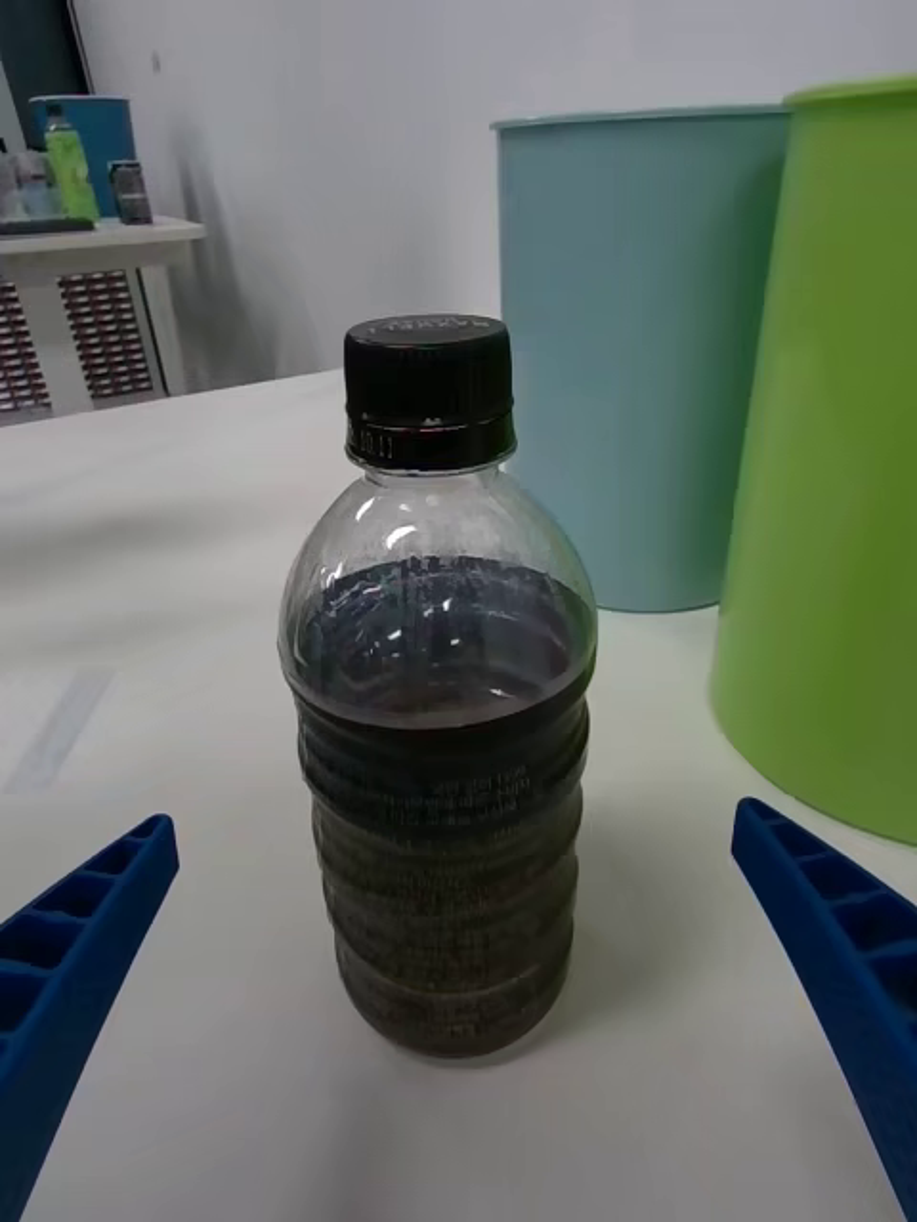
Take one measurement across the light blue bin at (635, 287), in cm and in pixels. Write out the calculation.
Real size ~ 22.2 cm
Edge pixels: (640, 116), (659, 610)
Size in the image = sqrt((659 - 640)**2 + (610 - 116)**2) = 494 px
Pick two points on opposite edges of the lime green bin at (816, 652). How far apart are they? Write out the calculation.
Real size ~ 22.9 cm
Edge pixels: (813, 90), (813, 806)
Size in the image = 806 - 90 = 716 px
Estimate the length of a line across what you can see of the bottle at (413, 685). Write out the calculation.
Real size ~ 6.0 cm
Edge pixels: (289, 685), (587, 685)
Size in the image = 587 - 289 = 298 px
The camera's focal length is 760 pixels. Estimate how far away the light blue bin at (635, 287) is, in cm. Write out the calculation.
Distance from the camera = focal length * real size / size in the image = 760 * 22.2 / 494 = 34.2 cm
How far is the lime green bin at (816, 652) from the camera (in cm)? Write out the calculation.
Distance from the camera = focal length * real size / size in the image = 760 * 22.9 / 716 = 24.3 cm
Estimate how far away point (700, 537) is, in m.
0.38
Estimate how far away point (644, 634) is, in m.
0.38
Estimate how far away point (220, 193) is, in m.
1.61
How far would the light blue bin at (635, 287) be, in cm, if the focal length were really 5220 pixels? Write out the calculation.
Distance from the camera = focal length * real size / size in the image = 5220 * 22.2 / 494 = 234.6 cm
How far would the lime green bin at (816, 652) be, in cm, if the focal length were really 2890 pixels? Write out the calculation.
Distance from the camera = focal length * real size / size in the image = 2890 * 22.9 / 716 = 92.4 cm
